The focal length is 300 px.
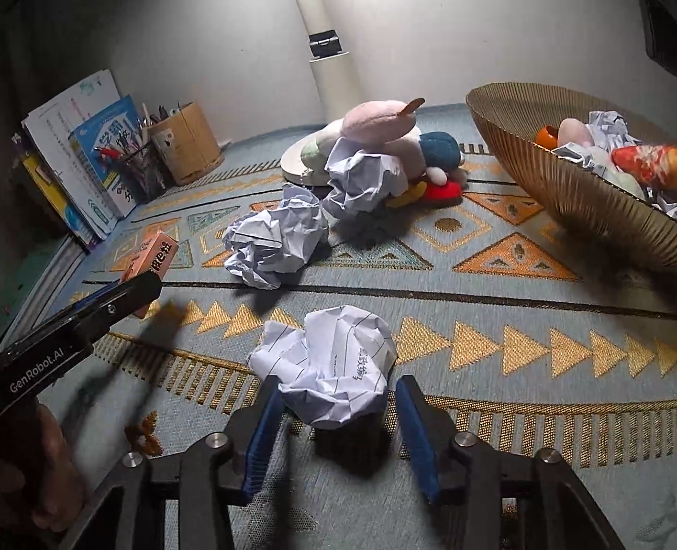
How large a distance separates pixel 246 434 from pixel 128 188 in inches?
22.24

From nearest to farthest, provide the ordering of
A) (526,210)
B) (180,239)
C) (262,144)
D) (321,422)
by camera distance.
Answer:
1. (321,422)
2. (526,210)
3. (180,239)
4. (262,144)

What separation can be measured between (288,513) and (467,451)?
86mm

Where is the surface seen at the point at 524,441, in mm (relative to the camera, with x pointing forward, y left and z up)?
(92, -80, -68)

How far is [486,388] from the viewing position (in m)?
0.115

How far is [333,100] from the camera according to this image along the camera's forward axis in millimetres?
290

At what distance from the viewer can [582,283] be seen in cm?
13.5

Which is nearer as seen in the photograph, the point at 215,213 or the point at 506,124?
the point at 506,124

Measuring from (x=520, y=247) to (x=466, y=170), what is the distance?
109 mm

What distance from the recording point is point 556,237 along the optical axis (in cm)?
16.5

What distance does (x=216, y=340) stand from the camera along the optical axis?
0.176 metres

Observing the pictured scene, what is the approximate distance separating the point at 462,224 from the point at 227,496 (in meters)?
0.203

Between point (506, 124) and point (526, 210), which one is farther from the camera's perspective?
point (506, 124)

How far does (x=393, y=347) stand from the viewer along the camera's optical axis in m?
0.136

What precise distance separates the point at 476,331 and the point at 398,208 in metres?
0.120

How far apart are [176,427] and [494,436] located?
0.553 ft

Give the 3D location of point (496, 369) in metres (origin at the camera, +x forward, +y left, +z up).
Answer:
(0.120, -0.075, -0.043)

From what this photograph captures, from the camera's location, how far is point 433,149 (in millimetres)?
205

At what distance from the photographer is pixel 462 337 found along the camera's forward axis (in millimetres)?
137

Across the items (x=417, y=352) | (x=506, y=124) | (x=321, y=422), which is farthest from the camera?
(x=506, y=124)

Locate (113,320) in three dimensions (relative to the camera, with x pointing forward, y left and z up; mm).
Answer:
(123, 120, -21)

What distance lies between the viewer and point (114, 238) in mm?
395

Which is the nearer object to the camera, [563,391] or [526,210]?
[563,391]
